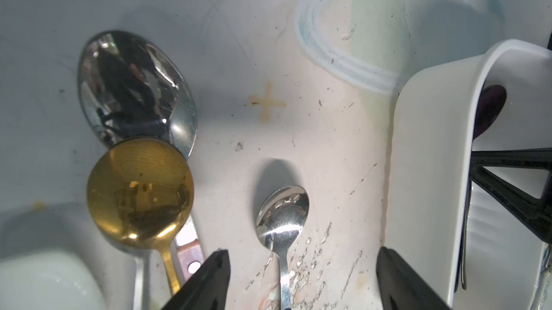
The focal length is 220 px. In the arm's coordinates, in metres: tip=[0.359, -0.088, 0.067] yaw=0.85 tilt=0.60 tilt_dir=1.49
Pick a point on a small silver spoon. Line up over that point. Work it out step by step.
Small silver spoon: at (283, 218)
Spot straight below the gripper: (275, 211)
Gap right in the image ≈ 0.005 m
Gap up in the image ≈ -0.004 m
Image right, in the arm's axes = (cos(yaw), sin(yaw)) = (cos(0.85), sin(0.85)) = (0.660, 0.751)
Image up, in the arm's axes = (-sin(yaw), cos(yaw)) = (-0.751, 0.660)
Move = gap right * image right + gap up * image up = 0.005 * (0.660, 0.751) + (-0.004) * (-0.751, 0.660) = (0.006, 0.001) m
Target = tip + move = (0.359, -0.088) + (0.006, 0.001) = (0.365, -0.087) m
Distance to move = sqrt(0.006^2 + 0.001^2) = 0.006 m
Lined up already (within 0.02 m)? 0.006 < 0.02, so yes
